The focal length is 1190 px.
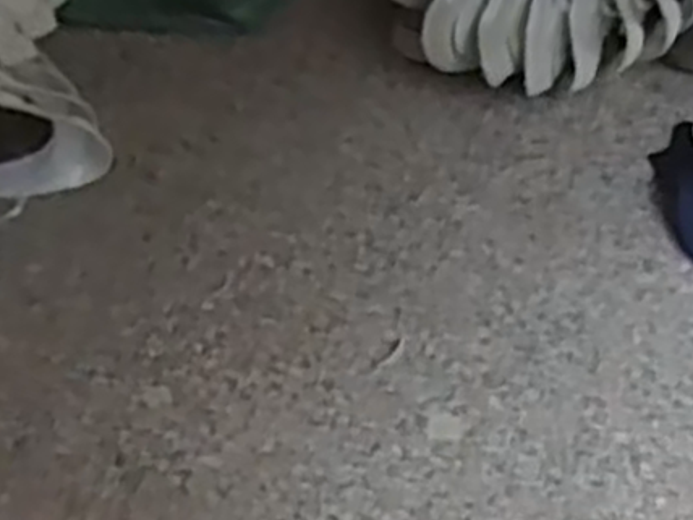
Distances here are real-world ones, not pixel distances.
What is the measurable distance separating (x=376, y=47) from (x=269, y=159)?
0.26m

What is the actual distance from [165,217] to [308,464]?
0.36 metres

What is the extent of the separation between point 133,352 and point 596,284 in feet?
1.49

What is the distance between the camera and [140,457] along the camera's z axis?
1.03 metres

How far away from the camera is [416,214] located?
1258mm

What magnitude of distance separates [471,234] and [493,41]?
0.27 m

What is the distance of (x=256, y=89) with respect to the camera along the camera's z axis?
1430 mm

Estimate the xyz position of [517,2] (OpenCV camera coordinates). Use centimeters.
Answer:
(20.3, -30.6, 139.0)

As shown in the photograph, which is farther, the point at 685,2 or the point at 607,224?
the point at 685,2

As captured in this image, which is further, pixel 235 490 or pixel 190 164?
pixel 190 164

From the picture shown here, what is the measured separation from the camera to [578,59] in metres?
1.38

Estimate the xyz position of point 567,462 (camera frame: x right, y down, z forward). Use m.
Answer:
(0.192, 0.175, 1.014)

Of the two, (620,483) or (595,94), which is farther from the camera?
(595,94)

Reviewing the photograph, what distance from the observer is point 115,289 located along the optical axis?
1.19 m

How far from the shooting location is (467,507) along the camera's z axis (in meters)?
0.98

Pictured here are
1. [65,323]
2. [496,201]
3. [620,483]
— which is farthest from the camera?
[496,201]

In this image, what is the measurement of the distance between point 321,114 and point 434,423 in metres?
0.48

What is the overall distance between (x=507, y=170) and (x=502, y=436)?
0.38 m

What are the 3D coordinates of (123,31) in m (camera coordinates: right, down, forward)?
(-0.276, -0.288, 1.534)

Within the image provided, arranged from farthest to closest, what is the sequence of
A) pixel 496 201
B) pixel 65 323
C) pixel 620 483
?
1. pixel 496 201
2. pixel 65 323
3. pixel 620 483

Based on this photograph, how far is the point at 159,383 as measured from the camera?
1095 millimetres

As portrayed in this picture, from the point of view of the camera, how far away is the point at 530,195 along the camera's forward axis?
1.29 meters

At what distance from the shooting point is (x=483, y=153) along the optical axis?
52.77 inches
